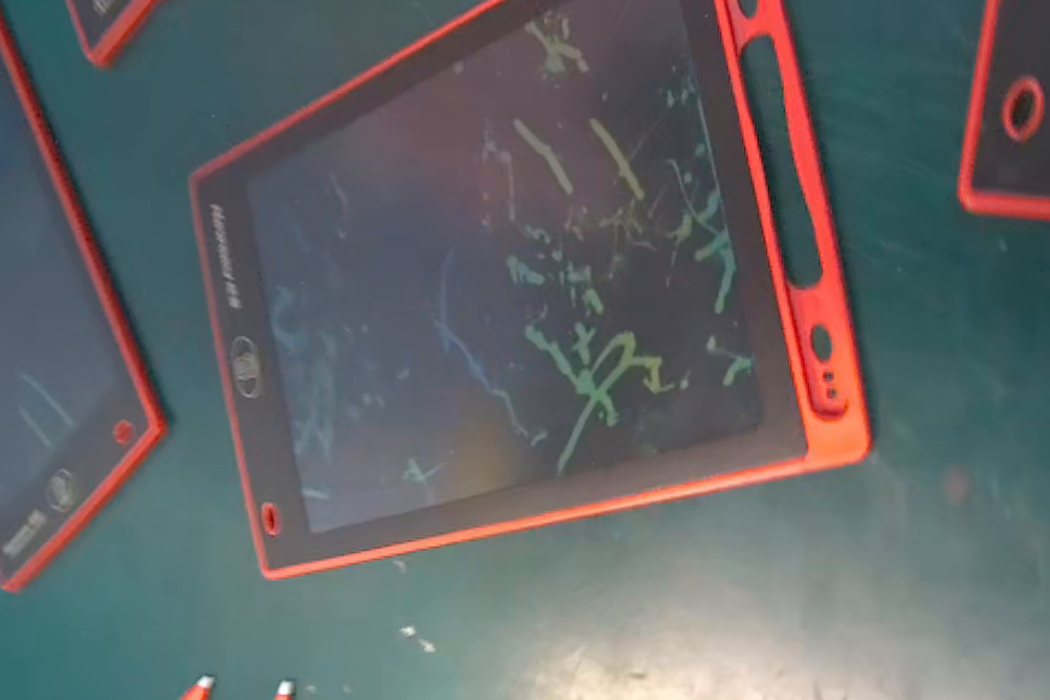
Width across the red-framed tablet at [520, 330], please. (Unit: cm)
14.5
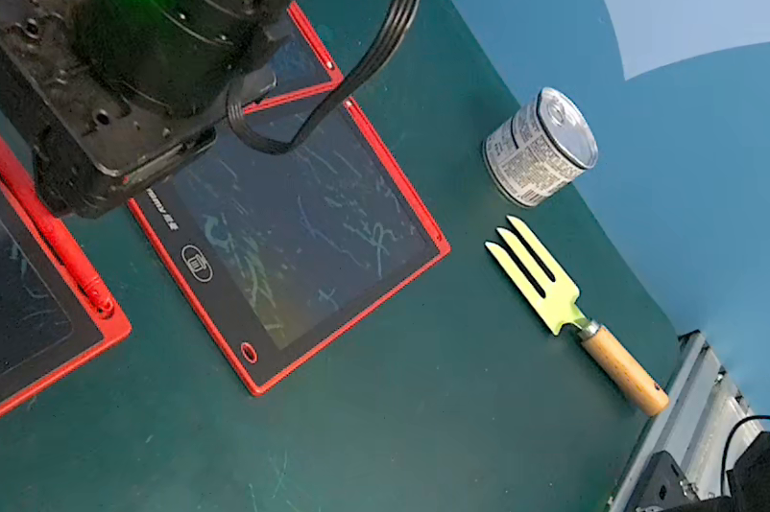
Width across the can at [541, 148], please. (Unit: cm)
8.8
